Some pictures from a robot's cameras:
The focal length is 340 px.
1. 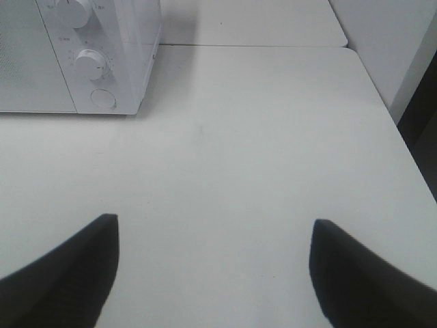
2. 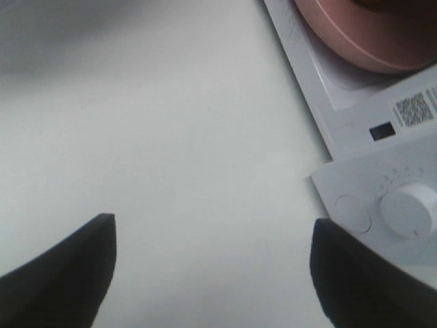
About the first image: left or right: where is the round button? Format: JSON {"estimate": "left"}
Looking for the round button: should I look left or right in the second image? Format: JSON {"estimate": "right"}
